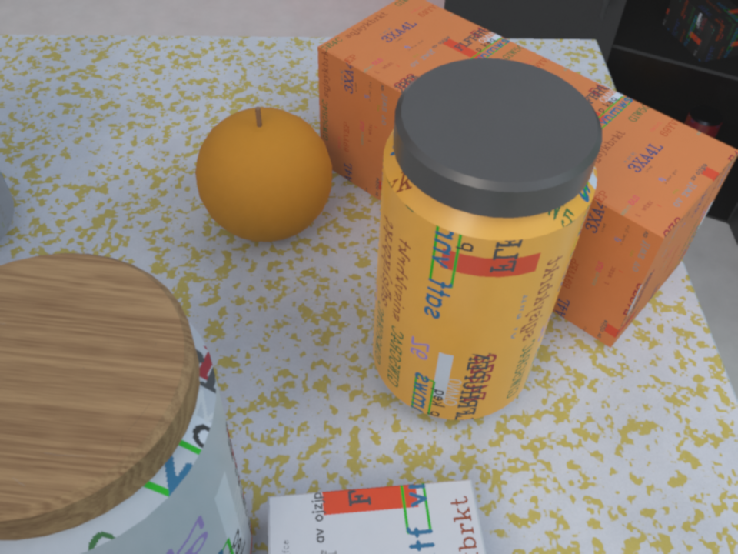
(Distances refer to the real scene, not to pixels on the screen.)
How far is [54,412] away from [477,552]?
15.8 centimetres

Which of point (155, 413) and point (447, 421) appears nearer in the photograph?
point (155, 413)

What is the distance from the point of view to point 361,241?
39.4 centimetres

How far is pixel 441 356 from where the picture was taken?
28.7cm

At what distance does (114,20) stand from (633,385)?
6.103ft

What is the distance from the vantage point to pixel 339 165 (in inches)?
16.53

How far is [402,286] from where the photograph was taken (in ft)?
0.894

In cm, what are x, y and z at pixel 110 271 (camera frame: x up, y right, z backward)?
(0.1, -7.1, -20.4)

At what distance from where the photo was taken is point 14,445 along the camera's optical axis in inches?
6.72

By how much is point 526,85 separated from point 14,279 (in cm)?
17.0

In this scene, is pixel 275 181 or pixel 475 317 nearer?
pixel 475 317

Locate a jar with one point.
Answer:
(477, 230)

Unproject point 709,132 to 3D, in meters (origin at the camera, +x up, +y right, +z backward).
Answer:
(0.289, 0.684, -1.501)

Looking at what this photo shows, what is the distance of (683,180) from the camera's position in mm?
316

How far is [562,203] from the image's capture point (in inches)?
9.18

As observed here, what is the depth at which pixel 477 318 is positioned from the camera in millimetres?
265

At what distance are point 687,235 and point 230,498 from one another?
24.2 centimetres

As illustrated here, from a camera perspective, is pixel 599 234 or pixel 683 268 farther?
pixel 683 268
